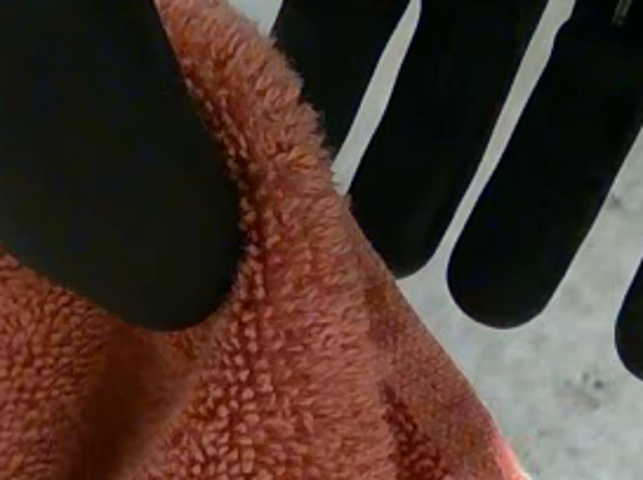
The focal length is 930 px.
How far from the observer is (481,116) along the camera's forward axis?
5.50 inches

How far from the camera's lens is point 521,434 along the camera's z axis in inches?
24.10

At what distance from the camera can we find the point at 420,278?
2.107ft

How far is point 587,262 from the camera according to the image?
595mm

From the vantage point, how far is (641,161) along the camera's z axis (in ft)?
1.909
